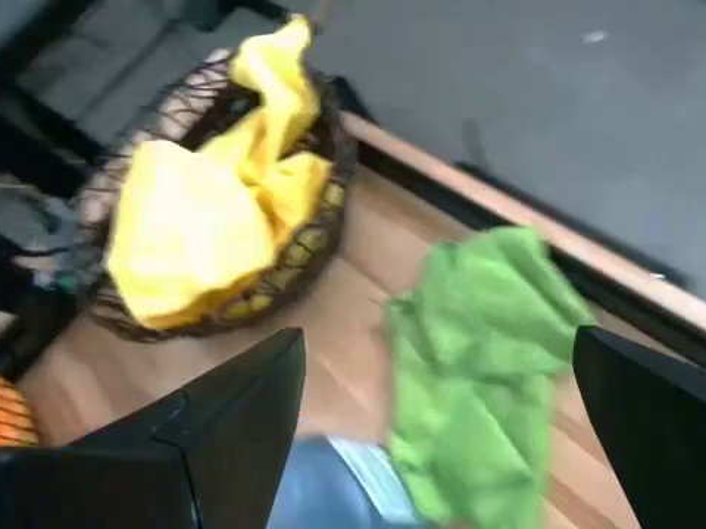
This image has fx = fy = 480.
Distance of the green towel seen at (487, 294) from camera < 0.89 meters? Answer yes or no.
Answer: Yes.
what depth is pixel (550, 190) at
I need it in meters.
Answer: 1.373
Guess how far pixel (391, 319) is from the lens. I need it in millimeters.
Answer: 427
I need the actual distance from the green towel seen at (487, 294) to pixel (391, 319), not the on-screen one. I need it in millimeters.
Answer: 94
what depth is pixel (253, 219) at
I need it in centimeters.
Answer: 41.3
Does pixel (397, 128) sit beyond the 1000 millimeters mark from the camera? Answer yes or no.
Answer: Yes.
